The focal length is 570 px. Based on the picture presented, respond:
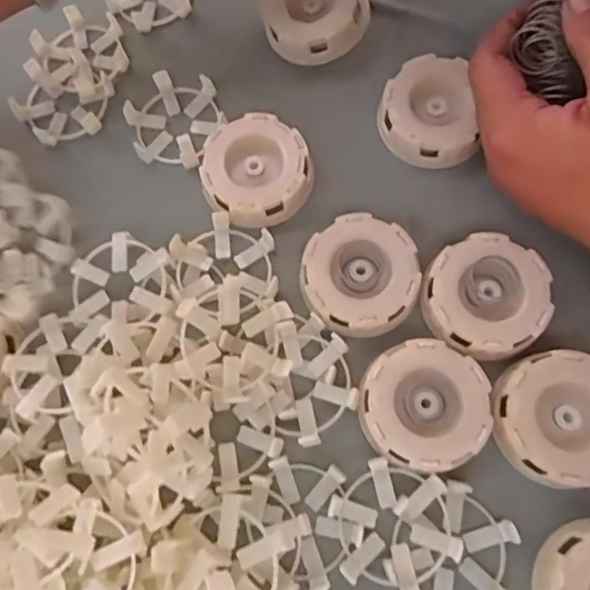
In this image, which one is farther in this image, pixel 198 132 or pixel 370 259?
pixel 198 132

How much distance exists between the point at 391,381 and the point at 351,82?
19.0 centimetres

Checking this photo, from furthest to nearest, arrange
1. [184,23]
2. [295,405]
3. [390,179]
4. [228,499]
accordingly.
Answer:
[184,23], [390,179], [295,405], [228,499]

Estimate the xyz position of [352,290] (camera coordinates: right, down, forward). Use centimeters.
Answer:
(3.0, -0.2, 29.7)

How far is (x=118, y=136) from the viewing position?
0.350m

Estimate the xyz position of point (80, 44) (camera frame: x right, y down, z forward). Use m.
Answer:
(-0.141, -0.165, 0.367)

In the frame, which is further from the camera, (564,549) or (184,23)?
(184,23)

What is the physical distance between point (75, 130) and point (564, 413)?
12.49 inches

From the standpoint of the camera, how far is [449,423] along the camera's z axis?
274 mm

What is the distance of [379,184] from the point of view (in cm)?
33.1

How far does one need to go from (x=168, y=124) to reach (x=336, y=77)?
0.109 m

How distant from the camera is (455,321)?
0.286 metres

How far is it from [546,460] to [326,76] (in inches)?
9.82

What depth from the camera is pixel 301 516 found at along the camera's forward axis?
27.4cm

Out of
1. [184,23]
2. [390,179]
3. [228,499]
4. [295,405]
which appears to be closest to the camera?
[228,499]

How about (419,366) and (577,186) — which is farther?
(419,366)

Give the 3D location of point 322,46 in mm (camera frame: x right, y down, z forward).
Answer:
(17, -150, 339)

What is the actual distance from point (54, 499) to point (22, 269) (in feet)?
0.430

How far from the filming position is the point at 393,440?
27.2 centimetres

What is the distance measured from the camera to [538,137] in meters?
0.250

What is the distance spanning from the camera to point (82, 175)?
0.345 metres

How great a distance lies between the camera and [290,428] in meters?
0.288

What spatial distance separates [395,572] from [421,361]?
0.097 metres
